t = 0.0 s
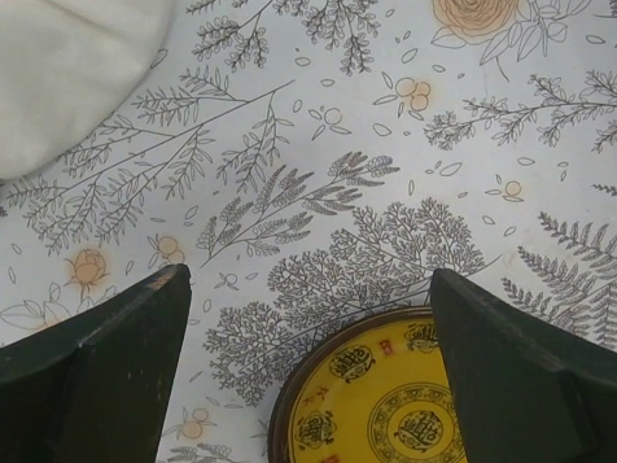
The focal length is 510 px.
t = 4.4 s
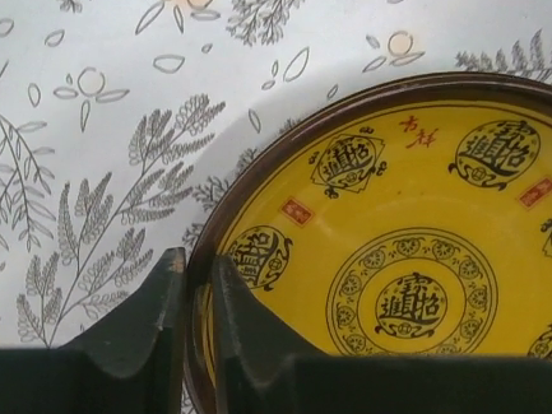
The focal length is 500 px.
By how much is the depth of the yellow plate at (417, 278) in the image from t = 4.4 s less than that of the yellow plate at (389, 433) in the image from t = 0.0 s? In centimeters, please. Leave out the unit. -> 10.2
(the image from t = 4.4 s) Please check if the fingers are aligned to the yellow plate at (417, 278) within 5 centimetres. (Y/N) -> N
